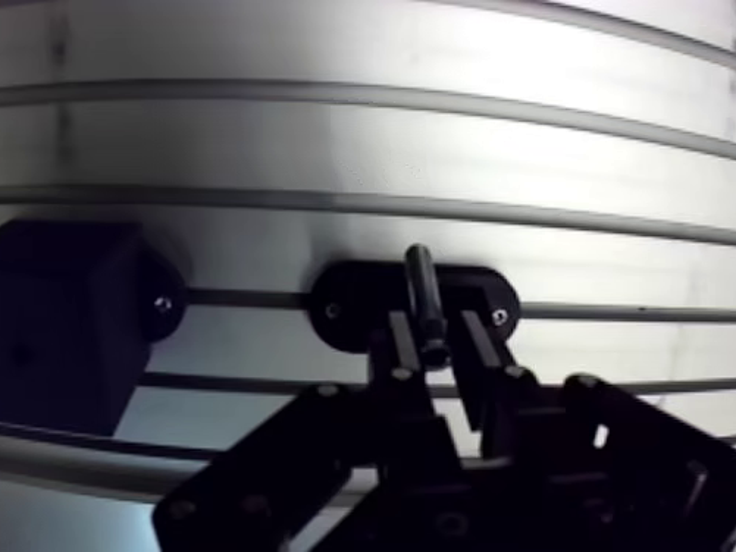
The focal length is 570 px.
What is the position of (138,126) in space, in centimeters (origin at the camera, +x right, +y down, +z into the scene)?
(-10.3, -6.8, 23.5)

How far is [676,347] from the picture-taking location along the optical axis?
1.003ft

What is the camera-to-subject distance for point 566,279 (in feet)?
0.924

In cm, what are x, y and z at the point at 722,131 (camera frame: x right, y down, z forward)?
(19.6, -7.9, 25.8)

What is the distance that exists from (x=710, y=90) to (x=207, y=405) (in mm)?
323

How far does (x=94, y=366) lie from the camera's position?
7.93 inches

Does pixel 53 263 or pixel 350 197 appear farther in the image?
pixel 350 197

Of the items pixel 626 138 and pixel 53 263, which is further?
pixel 626 138

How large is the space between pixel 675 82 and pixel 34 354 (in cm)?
32.5

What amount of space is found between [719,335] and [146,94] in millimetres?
354

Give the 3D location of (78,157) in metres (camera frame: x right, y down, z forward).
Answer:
(-0.136, -0.056, 0.237)

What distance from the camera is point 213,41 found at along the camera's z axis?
0.739 ft

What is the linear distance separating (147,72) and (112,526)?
271 mm

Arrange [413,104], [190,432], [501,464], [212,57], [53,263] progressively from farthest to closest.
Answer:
[190,432]
[413,104]
[212,57]
[53,263]
[501,464]

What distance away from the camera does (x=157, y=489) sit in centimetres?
30.4

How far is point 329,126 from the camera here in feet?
0.801

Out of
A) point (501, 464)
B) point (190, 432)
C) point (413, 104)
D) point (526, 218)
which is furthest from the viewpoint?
point (190, 432)

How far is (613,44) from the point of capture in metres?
0.239

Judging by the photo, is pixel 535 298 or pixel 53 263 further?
pixel 535 298

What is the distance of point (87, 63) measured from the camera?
0.221m

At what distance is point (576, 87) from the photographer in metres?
0.246

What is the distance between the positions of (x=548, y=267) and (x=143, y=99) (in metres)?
0.213

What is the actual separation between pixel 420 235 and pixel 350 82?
3.10 inches
